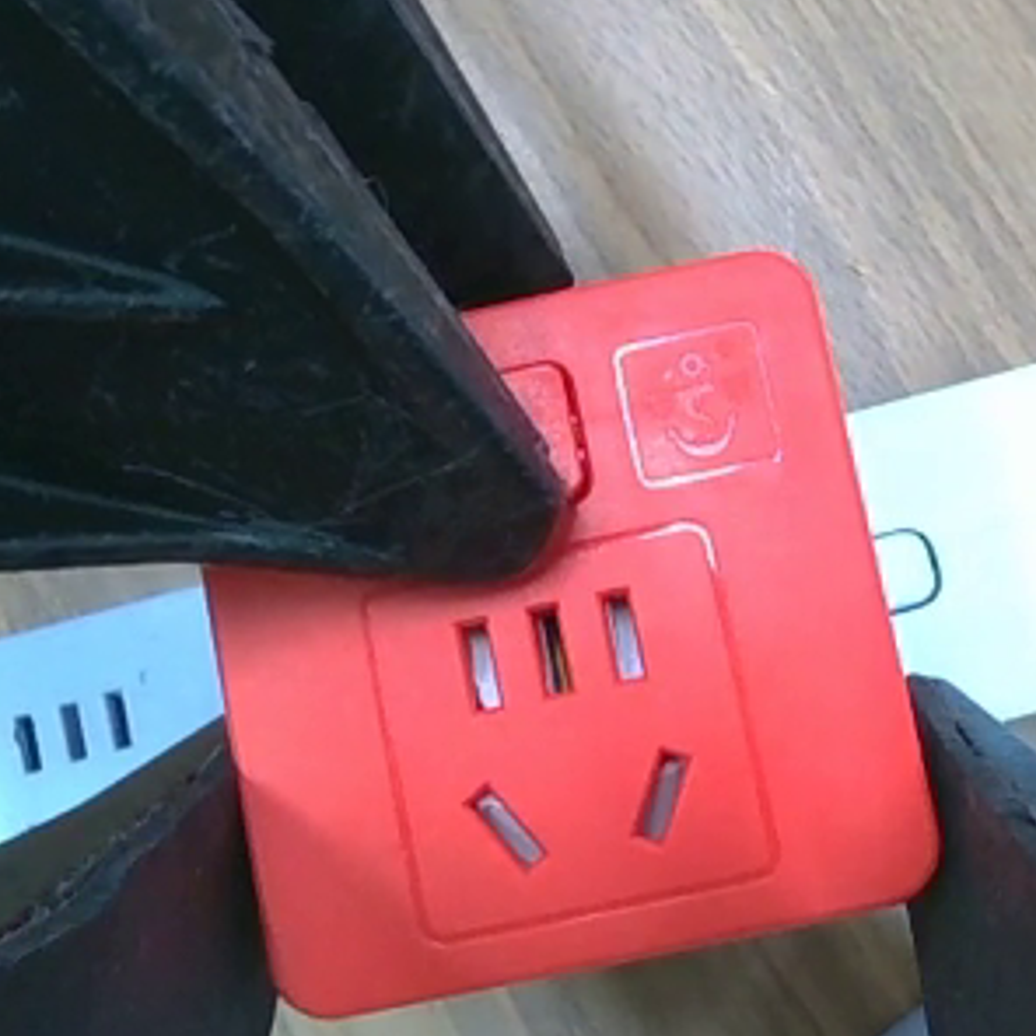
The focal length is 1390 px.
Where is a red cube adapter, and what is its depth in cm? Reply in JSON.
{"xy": [638, 750], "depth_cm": 11.7}
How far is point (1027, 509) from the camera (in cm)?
17.7
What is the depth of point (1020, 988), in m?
0.097
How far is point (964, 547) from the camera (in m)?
0.176
